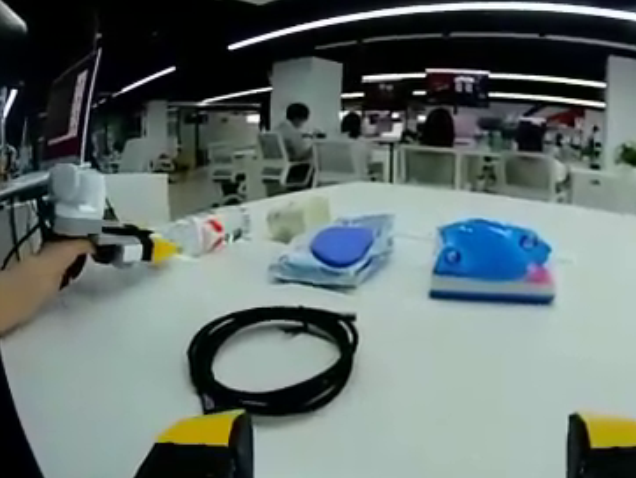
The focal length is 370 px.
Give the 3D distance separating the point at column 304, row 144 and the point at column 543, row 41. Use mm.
about 4085 mm
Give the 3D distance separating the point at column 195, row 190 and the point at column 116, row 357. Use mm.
about 5153 mm
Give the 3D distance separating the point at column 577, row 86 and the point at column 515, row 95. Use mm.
about 1030 mm
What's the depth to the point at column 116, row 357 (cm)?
about 27.7 cm
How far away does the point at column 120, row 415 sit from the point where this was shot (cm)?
about 20.7 cm
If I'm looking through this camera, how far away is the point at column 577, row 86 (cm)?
about 434.9 cm
